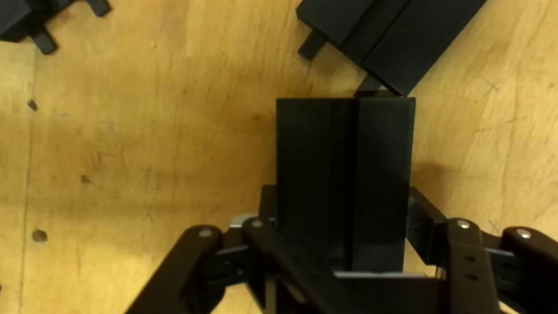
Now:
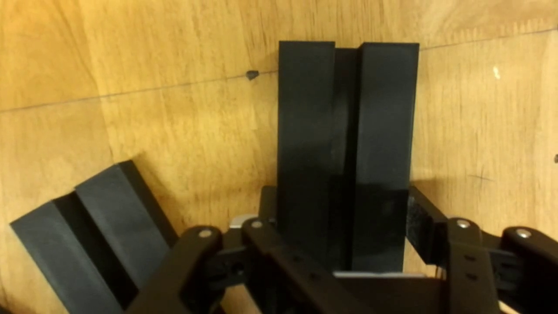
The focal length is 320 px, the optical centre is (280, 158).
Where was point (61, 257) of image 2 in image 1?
out of view
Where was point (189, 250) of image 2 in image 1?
on the gripper
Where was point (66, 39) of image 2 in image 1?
out of view
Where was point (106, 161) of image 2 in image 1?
out of view
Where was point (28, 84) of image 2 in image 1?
out of view
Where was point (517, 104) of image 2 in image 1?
out of view
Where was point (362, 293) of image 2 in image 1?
on the gripper
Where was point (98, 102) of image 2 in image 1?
out of view
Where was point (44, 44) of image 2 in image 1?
out of view
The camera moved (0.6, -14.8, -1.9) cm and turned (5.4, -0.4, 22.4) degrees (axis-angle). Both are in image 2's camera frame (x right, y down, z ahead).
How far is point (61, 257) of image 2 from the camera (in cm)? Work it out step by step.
Same point in image 1: out of view, so can't triangulate
Depth ~ 15.6 cm
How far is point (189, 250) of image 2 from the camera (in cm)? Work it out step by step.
Same point in image 1: it moves with the camera, so can't triangulate
Depth ~ 10.3 cm
